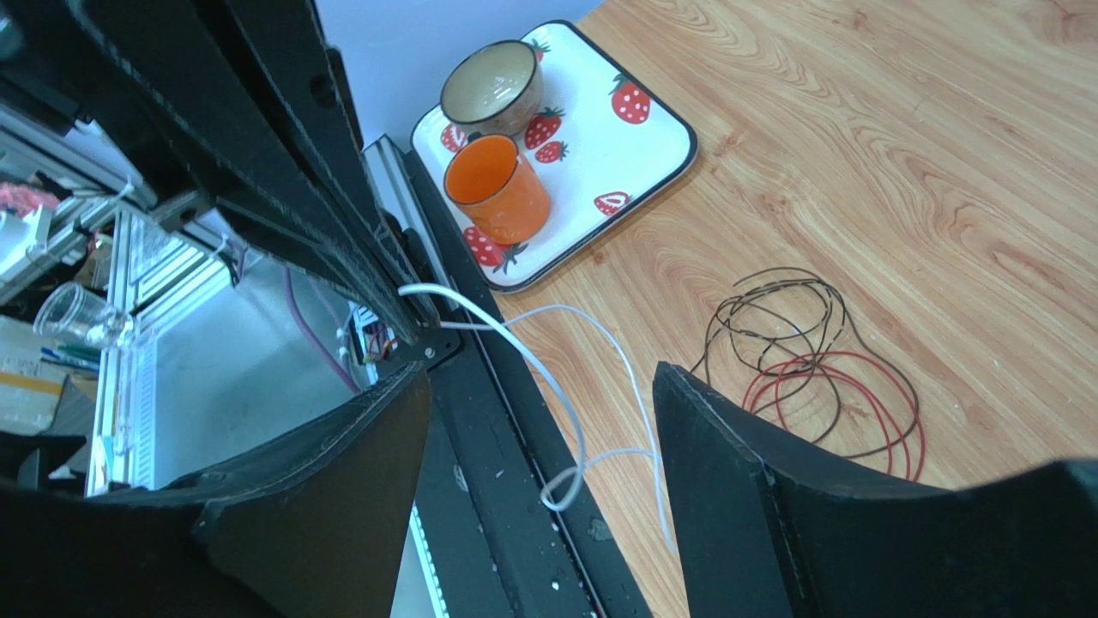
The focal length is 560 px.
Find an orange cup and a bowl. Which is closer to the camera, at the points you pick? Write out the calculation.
Orange cup: at (493, 185), depth: about 56.6 cm
Bowl: at (493, 84), depth: about 66.0 cm
Comparison: 56.6 < 66.0
Closer: orange cup
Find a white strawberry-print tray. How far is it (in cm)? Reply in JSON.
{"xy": [607, 144], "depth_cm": 61.5}
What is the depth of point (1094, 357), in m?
0.355
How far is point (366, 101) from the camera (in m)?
0.773
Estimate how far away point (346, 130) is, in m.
0.162
